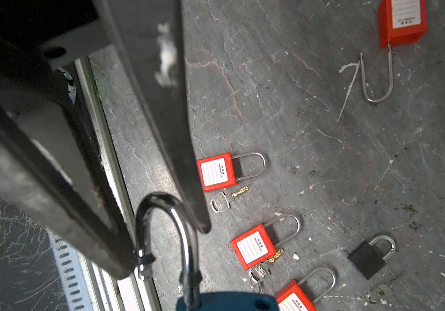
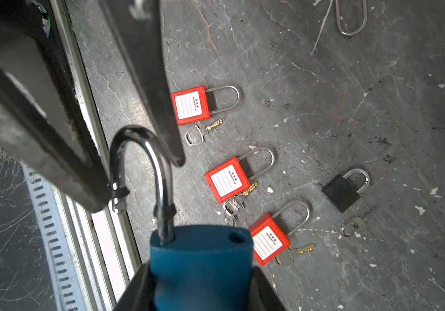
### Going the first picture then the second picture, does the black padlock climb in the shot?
Yes

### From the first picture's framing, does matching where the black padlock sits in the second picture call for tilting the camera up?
No

